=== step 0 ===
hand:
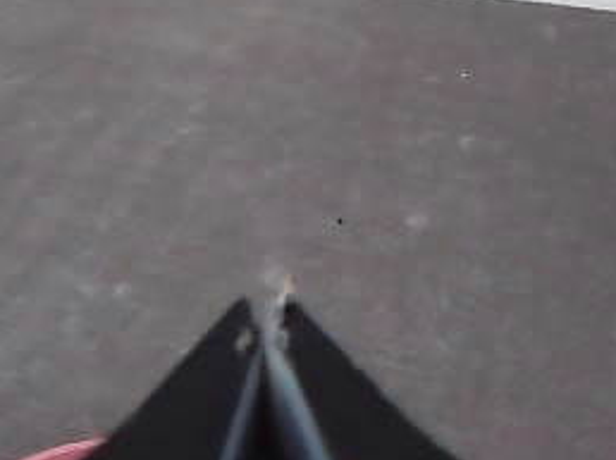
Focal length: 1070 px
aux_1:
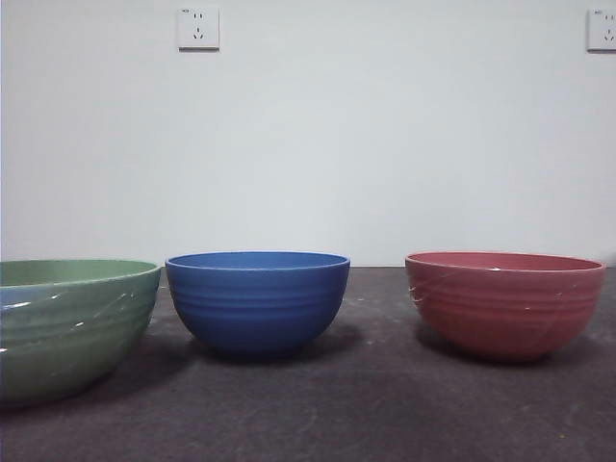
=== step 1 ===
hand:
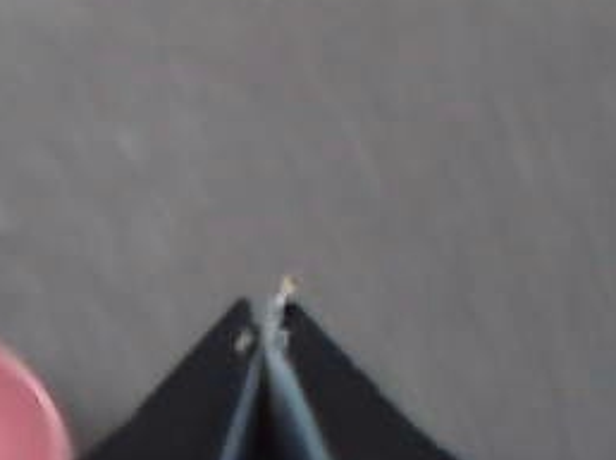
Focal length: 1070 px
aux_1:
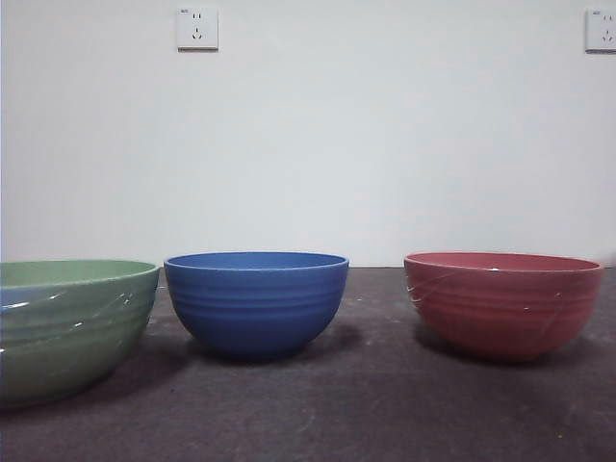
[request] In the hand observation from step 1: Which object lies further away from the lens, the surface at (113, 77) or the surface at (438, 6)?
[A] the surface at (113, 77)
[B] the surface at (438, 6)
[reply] [B] the surface at (438, 6)
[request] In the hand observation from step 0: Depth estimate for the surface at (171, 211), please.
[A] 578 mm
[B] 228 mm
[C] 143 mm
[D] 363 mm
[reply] [A] 578 mm
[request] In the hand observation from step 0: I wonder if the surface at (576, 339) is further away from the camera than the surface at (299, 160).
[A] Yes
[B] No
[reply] [B] No
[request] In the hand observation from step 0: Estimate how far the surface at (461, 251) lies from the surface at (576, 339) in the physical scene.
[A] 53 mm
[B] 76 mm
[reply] [B] 76 mm
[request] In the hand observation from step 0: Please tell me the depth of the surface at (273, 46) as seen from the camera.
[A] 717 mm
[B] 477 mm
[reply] [A] 717 mm
